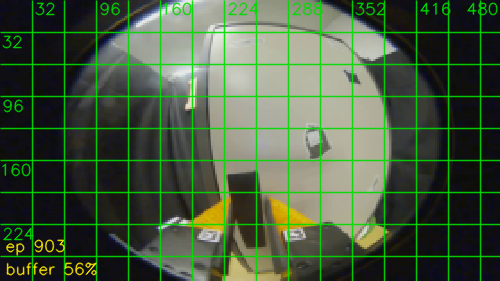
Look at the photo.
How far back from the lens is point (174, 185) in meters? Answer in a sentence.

I'd say 0.725 m.

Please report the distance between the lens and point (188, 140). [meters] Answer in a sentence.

It's roughly 0.813 m from the lens.

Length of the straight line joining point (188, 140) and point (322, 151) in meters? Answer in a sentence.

They're about 0.857 m apart.

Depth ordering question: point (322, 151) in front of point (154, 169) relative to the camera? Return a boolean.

true

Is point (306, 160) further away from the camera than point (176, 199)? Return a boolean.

false

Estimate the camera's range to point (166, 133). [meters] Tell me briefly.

Maybe 0.779 m.

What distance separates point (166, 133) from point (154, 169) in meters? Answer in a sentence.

They're about 0.320 m apart.

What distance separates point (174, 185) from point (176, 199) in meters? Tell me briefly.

0.121 m or so.

